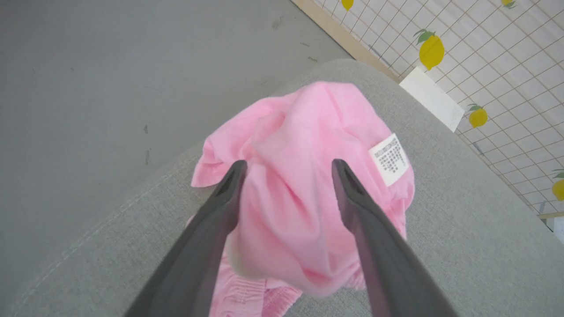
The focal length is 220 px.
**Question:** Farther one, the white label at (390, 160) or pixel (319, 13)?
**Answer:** pixel (319, 13)

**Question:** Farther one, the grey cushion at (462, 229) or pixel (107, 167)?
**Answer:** pixel (107, 167)

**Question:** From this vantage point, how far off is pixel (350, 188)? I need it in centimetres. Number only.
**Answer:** 8.6

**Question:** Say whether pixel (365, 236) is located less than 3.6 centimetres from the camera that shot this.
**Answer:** no

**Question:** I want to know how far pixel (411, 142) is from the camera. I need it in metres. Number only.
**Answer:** 0.247

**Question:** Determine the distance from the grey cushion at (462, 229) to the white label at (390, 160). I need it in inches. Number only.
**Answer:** 6.6

